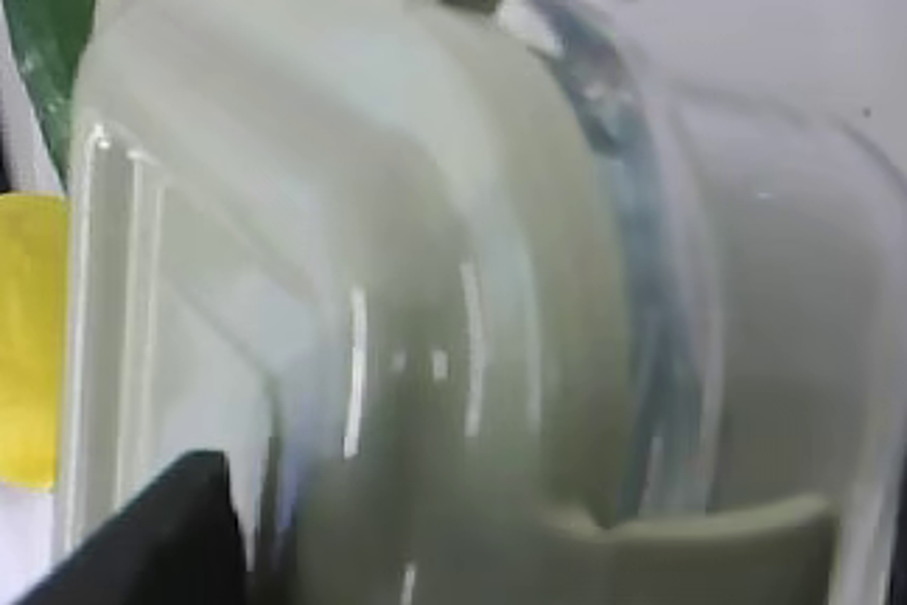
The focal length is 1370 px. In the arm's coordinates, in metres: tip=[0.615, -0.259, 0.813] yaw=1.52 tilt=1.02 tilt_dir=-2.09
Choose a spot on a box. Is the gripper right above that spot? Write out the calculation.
Box: pixel (566, 497)
Spot straight below the gripper: (558, 539)
Offset right in the image ~ 0.027 m
Offset up in the image ~ 0.010 m
Image right, in the arm's axes = (cos(yaw), sin(yaw)) = (cos(1.52), sin(1.52)) = (0.051, 0.999)
Image up, in the arm's axes = (-sin(yaw), cos(yaw)) = (-0.999, 0.051)
Move = offset right * image right + offset up * image up = 0.027 * (0.051, 0.999) + 0.010 * (-0.999, 0.051) = (-0.009, 0.027) m
New position = tip + move = (0.615, -0.259) + (-0.009, 0.027) = (0.606, -0.232) m
Length of the move = sqrt((-0.009)**2 + 0.027**2) = 0.028 m
Lined up (within 0.02 m)? 0.028 >= 0.02, so no
